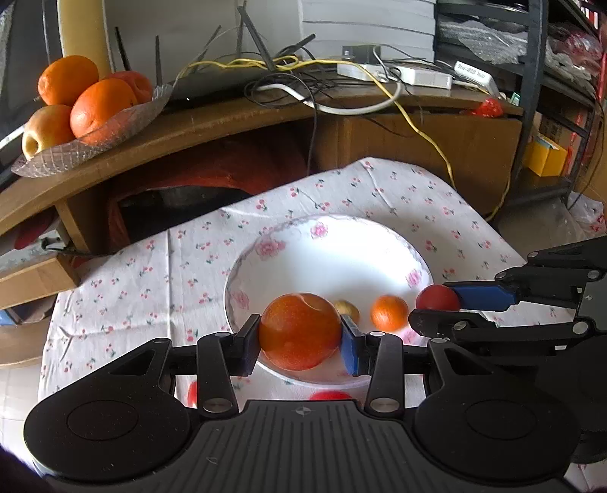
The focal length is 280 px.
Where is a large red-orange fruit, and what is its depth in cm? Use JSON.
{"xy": [300, 327], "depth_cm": 12.7}
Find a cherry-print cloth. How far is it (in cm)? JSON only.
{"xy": [161, 286], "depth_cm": 28.9}
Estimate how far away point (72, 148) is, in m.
0.207
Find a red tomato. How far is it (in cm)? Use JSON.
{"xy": [437, 297], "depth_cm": 15.9}
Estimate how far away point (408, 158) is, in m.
0.411
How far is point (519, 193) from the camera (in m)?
0.656
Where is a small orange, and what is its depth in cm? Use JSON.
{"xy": [389, 310], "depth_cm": 21.6}
